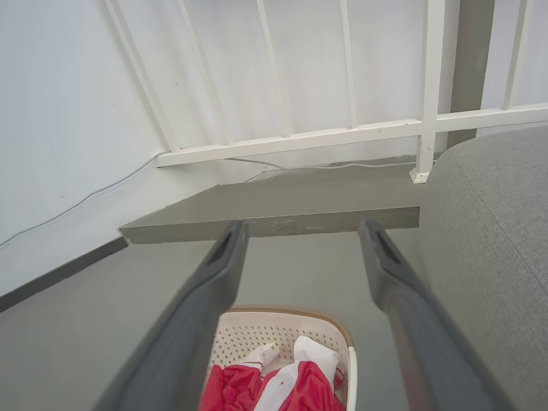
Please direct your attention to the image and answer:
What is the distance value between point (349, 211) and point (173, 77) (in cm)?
67.9

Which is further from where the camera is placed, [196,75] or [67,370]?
[196,75]

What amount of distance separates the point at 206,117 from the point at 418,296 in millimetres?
1011

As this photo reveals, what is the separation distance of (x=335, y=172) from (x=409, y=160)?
0.826ft

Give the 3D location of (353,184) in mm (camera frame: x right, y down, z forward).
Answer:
(254, -69, 875)

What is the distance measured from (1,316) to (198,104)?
88.3 cm

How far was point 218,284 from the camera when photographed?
82mm

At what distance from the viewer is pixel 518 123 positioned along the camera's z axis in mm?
670

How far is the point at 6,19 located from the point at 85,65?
17.9cm

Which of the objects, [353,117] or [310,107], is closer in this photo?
[353,117]

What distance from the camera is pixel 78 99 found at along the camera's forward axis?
2.578ft

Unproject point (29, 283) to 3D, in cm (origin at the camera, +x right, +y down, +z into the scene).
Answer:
(-75.4, 24.3, 89.1)

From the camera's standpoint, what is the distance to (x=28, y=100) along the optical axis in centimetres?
73.3

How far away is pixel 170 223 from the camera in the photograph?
36.44 inches

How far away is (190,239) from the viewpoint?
0.94m

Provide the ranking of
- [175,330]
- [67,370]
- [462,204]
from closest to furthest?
[175,330]
[462,204]
[67,370]

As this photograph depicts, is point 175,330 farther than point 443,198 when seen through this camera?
No

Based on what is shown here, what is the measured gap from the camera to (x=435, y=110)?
2.294 feet

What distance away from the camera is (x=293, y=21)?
33.11 inches

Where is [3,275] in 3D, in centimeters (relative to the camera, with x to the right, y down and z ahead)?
(-80.2, 20.8, 84.9)

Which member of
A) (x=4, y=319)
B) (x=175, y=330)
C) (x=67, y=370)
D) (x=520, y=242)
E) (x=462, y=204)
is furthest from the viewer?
(x=4, y=319)

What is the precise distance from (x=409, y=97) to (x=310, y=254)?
622mm

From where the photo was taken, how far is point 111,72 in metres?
0.80
